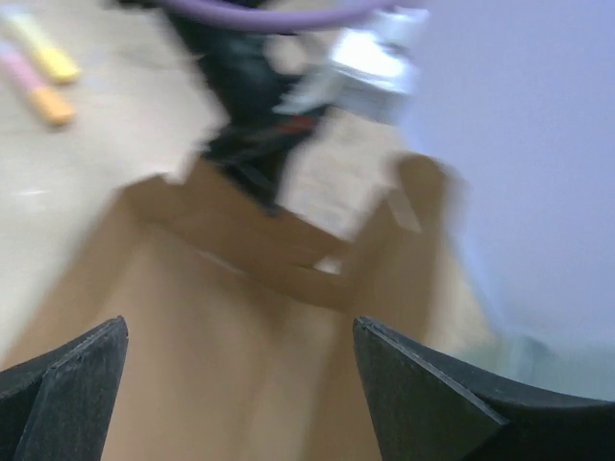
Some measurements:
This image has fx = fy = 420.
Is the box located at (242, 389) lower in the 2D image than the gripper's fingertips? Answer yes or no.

Yes.

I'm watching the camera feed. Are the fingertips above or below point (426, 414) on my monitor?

The fingertips appear above point (426, 414) in the photo.

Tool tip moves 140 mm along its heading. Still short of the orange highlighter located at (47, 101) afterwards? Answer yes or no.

yes

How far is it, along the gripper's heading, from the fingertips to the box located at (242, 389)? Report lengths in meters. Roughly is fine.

About 0.10 m, forward only.

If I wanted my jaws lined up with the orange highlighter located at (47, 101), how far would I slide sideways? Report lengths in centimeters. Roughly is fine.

21 cm to the left, roughly.

